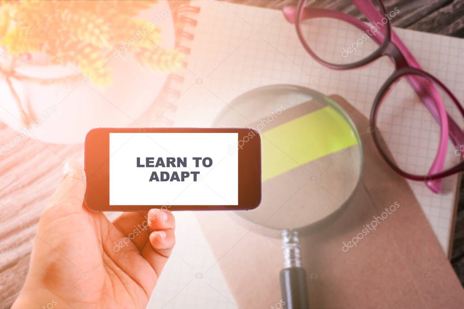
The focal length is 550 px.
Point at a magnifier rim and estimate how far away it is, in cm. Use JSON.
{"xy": [329, 103], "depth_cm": 39.1}
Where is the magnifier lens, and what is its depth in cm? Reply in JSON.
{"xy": [297, 154], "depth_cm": 38.6}
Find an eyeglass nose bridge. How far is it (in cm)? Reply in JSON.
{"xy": [395, 55], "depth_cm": 40.9}
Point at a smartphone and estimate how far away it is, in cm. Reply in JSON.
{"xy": [173, 169], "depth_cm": 35.9}
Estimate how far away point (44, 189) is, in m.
0.407
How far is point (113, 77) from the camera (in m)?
0.404
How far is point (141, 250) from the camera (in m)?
0.376
